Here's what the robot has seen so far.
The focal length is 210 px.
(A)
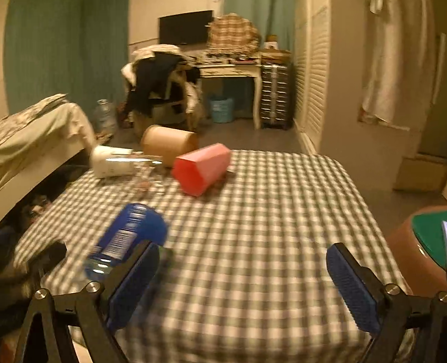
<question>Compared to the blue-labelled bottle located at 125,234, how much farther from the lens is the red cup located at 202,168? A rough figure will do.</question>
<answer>5 inches</answer>
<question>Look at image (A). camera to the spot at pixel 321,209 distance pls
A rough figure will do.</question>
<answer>11 inches</answer>
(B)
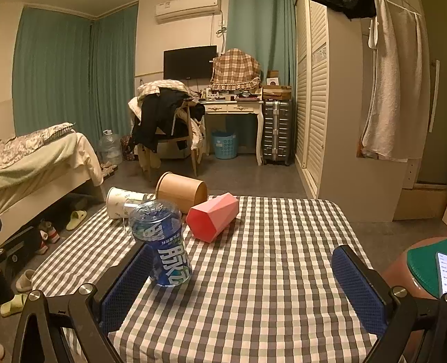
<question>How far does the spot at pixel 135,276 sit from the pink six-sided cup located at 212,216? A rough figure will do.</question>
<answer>10 inches</answer>
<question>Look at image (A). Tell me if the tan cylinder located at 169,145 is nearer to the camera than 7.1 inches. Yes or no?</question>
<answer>No</answer>
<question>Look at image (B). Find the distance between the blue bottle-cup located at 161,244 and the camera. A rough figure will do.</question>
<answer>10 inches</answer>
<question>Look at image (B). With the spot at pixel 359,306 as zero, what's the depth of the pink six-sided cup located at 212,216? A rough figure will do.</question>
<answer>11 inches</answer>
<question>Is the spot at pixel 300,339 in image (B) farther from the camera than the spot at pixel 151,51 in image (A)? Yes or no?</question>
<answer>No</answer>
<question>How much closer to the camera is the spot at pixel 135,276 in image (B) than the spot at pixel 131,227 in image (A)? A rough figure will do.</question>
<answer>4 inches</answer>
